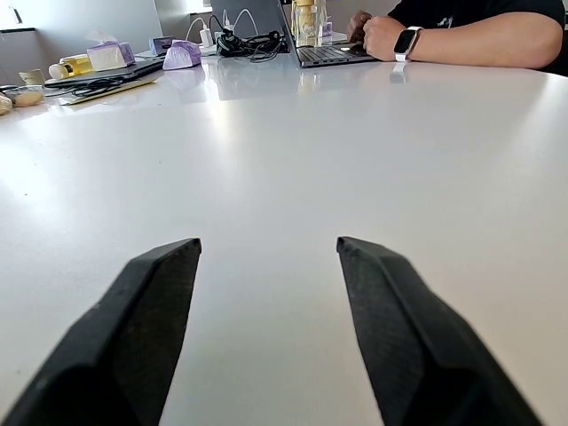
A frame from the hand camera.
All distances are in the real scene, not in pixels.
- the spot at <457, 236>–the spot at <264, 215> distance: 10.8 centimeters
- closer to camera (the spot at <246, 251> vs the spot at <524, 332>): the spot at <524, 332>
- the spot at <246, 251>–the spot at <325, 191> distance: 7.5 centimeters
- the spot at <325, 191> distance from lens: 18.5 centimeters
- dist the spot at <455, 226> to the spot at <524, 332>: 6.3 centimeters
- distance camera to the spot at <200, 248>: 10.6 centimeters
